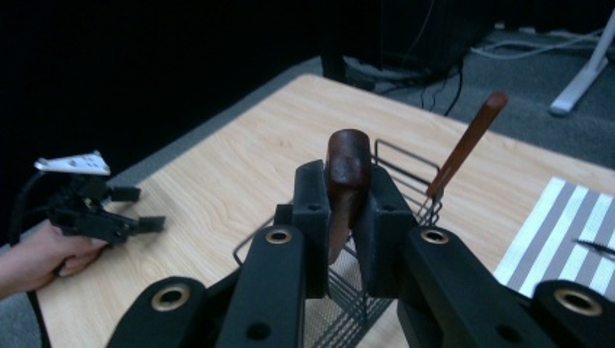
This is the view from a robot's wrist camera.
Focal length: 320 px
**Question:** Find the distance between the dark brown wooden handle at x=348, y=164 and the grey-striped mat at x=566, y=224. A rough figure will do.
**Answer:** Roughly 39 centimetres.

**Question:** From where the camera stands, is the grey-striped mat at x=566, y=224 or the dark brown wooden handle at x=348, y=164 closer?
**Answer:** The dark brown wooden handle.

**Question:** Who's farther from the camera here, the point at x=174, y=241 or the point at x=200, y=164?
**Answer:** The point at x=200, y=164.

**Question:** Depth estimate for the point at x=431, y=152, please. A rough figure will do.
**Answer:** Roughly 47 centimetres.

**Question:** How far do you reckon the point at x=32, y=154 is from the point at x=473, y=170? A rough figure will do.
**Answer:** Roughly 116 centimetres.

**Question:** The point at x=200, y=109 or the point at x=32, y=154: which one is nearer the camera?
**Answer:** The point at x=32, y=154.

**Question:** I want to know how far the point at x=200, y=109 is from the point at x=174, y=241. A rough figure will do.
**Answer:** Roughly 95 centimetres.

